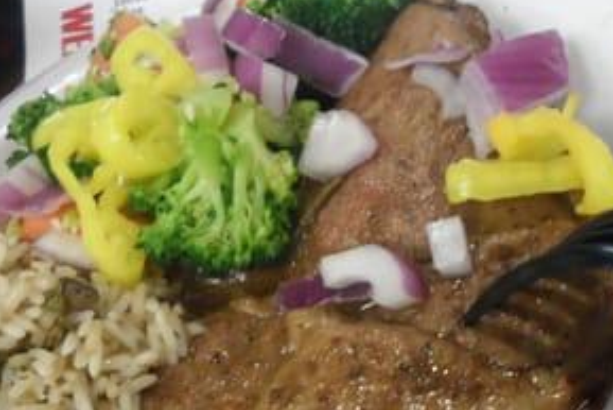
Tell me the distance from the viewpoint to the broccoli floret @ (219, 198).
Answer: 31.9 centimeters
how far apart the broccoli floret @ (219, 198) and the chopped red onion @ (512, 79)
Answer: 7.2 centimeters
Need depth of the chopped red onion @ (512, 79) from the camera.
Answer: 31.6 centimeters
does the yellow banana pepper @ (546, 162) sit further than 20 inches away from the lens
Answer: no
